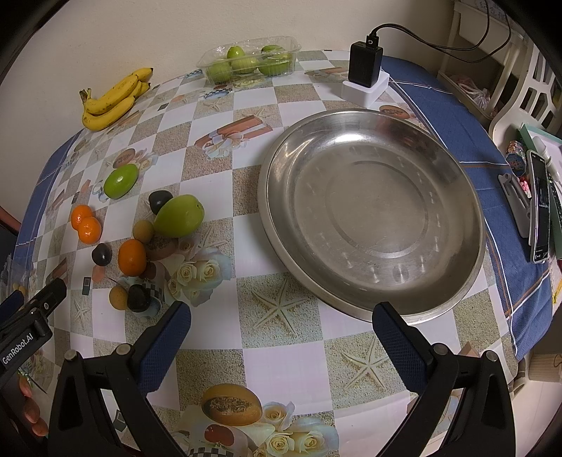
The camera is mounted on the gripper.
Can you tell me which is farther away, the surface at (x=381, y=232) or the white block @ (x=364, y=93)?
white block @ (x=364, y=93)

the camera and the large empty steel plate @ (x=372, y=211) more than 30 cm apart? Reply YES or NO.
NO

I'd like the distance from the camera to the surface at (x=224, y=407). Report lengths in centimeters. Number only.
13.4

Camera distance of the surface at (x=367, y=282), in centimeters? Number only.
16.9

The surface at (x=344, y=159) is how far from the camera, in centimeters? Number only.
21.7

For this image, determine the depth of the surface at (x=305, y=338). Report lengths in centimeters. Number only.
15.7

Compute the depth of the surface at (x=222, y=338) in camera coordinates. Report lengths in centimeters. Number only.
16.2

What's the depth of the surface at (x=252, y=413) in this frame, in centimeters? Number only.
13.1

